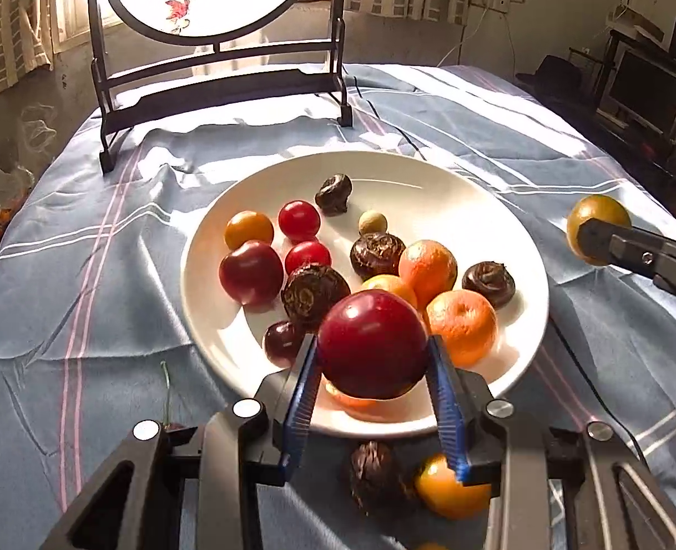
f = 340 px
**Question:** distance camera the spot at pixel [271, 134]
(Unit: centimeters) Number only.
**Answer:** 41.6

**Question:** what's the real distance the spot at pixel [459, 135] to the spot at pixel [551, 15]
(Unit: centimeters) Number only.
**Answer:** 126.0

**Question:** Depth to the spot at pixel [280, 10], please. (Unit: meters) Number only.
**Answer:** 0.361

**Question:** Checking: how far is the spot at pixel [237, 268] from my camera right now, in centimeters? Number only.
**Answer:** 20.3

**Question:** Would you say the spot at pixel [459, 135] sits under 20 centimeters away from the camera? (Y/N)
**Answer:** N

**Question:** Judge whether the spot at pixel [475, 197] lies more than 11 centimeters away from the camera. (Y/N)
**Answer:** Y

